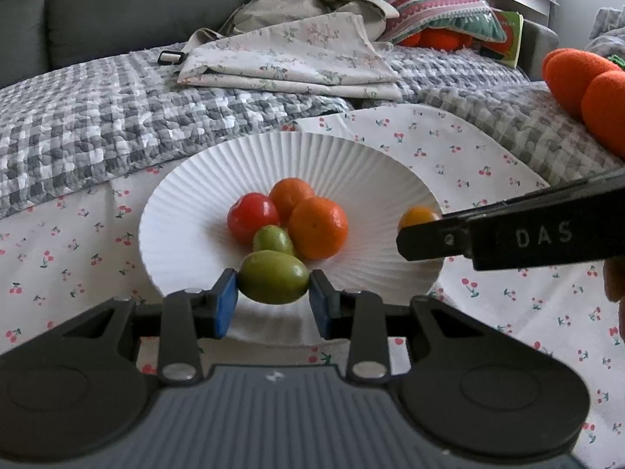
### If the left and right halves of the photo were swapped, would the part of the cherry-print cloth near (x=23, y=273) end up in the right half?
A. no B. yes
B

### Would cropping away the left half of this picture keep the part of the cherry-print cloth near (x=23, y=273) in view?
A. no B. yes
A

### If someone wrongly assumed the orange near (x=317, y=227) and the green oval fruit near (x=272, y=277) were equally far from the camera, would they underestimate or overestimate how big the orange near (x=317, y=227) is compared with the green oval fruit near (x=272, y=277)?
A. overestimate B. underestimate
B

